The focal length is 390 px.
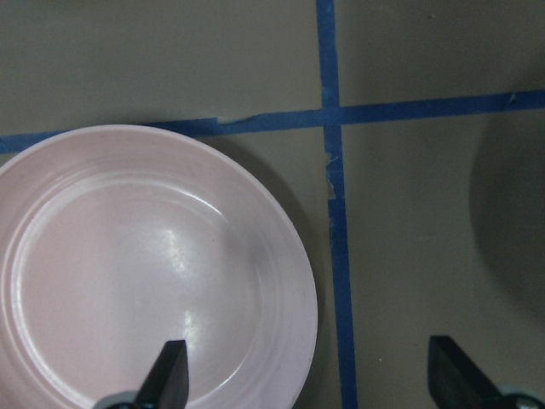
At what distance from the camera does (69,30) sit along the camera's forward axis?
0.195 m

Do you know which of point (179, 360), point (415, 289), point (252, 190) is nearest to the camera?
point (179, 360)

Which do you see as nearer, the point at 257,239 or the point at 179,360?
the point at 179,360

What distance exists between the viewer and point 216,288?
215mm

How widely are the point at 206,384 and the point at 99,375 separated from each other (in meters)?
0.062

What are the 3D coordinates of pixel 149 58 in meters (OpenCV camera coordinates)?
(-0.063, -0.073, 0.197)

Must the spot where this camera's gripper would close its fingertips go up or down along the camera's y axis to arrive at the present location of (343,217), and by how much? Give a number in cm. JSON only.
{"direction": "up", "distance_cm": 5.1}

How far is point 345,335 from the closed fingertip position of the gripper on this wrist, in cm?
6.6

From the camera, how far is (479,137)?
0.199 m

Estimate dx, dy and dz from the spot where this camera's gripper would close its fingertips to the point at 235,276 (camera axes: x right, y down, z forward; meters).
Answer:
(-0.034, -0.019, 0.053)

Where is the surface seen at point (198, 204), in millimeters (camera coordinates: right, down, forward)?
(-41, 0, 208)

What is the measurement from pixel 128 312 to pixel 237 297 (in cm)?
6.2

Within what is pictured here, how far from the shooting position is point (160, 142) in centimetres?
19.2

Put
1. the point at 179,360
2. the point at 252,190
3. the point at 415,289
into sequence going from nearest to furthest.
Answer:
the point at 179,360 → the point at 252,190 → the point at 415,289

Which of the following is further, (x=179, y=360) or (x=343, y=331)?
(x=343, y=331)

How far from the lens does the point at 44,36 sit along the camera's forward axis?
0.195 m

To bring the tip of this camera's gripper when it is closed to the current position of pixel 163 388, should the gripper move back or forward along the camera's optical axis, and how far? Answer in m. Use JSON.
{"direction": "back", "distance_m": 0.045}

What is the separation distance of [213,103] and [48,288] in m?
0.138

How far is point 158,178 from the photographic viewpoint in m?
0.206

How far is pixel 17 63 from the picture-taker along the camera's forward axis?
197 mm

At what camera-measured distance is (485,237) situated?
20.8 cm

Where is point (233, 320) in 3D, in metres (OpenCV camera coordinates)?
(-0.023, 0.064, 0.217)

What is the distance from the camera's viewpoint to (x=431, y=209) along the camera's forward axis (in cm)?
20.6

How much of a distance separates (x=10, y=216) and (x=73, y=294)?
0.173ft

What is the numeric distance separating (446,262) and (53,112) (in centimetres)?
22.2

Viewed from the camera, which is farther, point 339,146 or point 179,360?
point 339,146

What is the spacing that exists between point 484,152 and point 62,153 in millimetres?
212
